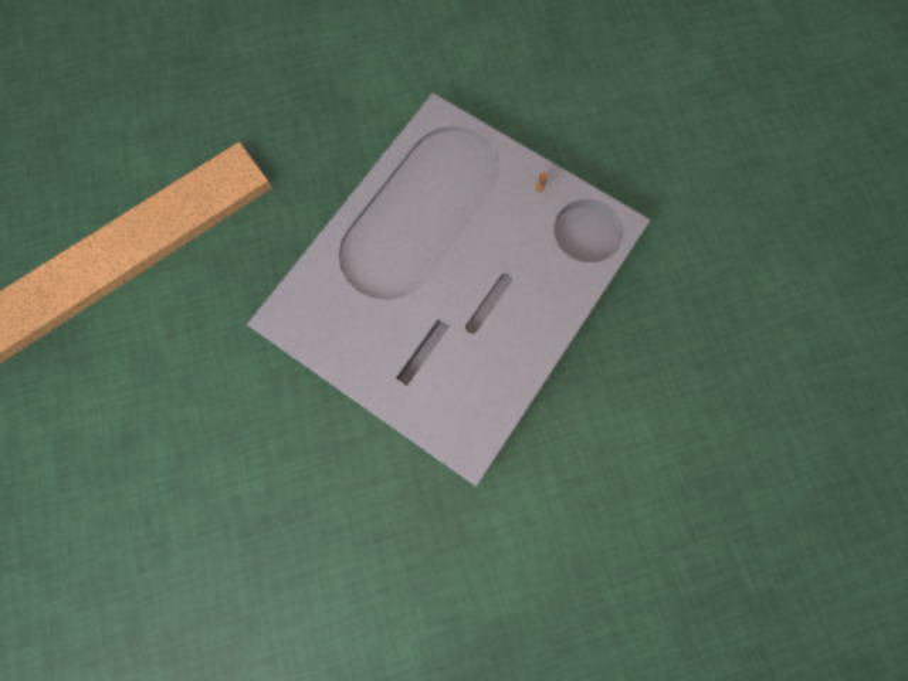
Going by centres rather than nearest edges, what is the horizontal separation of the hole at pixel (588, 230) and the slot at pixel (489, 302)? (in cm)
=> 6.9
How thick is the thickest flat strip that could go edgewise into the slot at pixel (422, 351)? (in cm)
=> 0.7
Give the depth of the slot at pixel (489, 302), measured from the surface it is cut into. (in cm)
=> 0.8
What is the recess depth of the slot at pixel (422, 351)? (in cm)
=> 1.1
